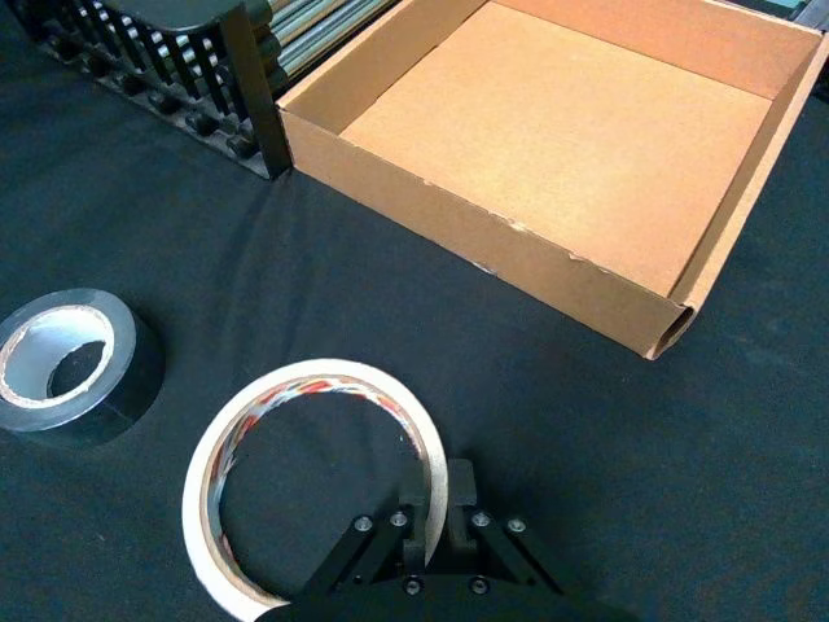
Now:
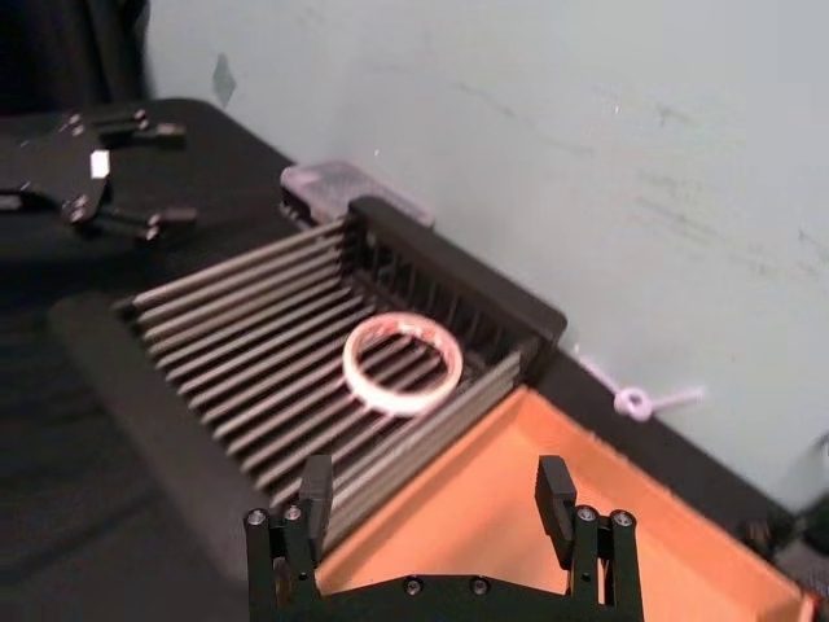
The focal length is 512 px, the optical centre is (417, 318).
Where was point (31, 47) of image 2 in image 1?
out of view
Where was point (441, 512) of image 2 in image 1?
[421, 76]
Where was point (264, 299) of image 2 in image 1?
out of view
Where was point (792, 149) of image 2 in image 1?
out of view
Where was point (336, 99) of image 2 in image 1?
out of view
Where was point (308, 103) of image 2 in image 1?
out of view
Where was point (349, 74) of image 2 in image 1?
out of view
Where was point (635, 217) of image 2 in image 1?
out of view
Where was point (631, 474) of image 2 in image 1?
out of view
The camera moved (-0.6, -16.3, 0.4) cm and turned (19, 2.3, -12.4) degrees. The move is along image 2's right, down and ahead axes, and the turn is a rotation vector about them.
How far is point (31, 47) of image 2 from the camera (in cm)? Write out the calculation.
Match in image 1: out of view, so can't triangulate
Depth ≈ 81.6 cm
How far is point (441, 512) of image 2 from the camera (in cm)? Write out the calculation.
Match in image 1: (421, 76)
Lens distortion: small
With the camera's turn undone = (421, 76) rotated by (-19, -2.3, 12.4) degrees = (431, 264)
Shift in y = 264 - 512 = -248 px
Pixels from centre = 264 - 318 = -54 px
Depth = (focal length × move down - pixels from centre × move ahead) / shift = (512 × (-16.3) - (-54) × 0.4) / (-248) = (-8345.6 - (-21.6)) / (-248) = -8324 / (-248) = 33.6 cm
